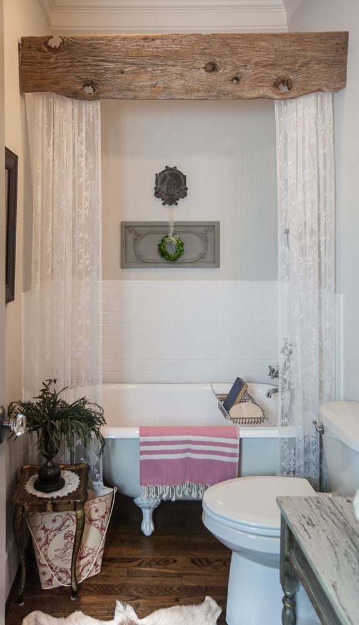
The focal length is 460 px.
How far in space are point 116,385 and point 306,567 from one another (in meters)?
2.17

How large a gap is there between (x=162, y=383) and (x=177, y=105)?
1.96 meters

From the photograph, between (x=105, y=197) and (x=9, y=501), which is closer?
(x=9, y=501)

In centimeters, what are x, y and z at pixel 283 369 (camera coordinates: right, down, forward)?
(53, 29, 236)

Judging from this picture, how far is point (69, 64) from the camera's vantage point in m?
2.21

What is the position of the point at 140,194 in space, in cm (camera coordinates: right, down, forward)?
(-28, -84, 329)

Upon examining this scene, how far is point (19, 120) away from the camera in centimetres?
221

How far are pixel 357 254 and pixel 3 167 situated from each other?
1.62m

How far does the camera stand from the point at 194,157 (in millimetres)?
3293

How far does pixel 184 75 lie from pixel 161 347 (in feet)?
5.83

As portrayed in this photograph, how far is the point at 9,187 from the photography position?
2.05 m

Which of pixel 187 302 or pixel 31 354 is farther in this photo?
pixel 187 302

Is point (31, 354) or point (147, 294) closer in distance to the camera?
point (31, 354)

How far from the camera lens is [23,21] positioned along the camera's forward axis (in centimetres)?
233

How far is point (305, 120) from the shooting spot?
90.0 inches

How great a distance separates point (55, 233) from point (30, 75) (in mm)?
744

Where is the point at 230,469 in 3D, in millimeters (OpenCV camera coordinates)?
(253, 782, 2309)

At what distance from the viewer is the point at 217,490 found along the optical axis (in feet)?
6.27

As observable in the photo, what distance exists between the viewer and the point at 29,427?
1.99 meters

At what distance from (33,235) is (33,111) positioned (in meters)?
0.68

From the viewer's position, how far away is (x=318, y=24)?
2598 millimetres
